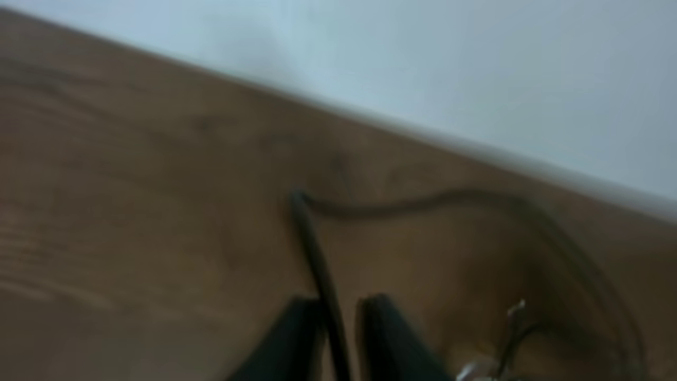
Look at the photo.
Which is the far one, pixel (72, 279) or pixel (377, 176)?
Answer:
pixel (377, 176)
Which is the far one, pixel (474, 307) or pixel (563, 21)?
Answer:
pixel (474, 307)
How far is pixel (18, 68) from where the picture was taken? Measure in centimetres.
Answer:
43.3
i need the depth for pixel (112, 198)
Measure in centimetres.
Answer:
40.3
